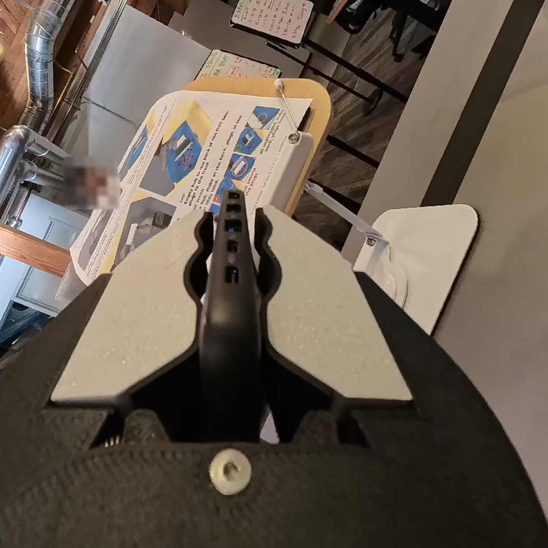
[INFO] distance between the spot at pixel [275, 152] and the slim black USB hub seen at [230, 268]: 25.6 centimetres
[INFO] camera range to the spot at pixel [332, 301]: 8.7 centimetres
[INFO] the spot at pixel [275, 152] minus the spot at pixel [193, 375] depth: 23.9 centimetres
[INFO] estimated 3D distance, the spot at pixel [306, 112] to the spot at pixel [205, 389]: 30.5 centimetres
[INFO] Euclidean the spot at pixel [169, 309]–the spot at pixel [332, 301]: 4.0 centimetres
